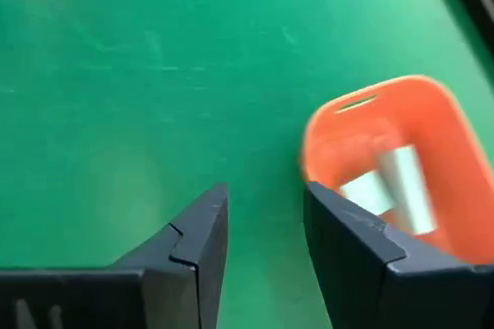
Side of the gripper the pale mint block at pixel (401, 172) is on (as seen in the image): right
For it to be horizontally centred in the picture, the orange tray at pixel (403, 112) would have to travel to the left.
The answer for where the pale mint block at pixel (401, 172) is vertically in the image relative to the orange tray at pixel (403, 112) is down.
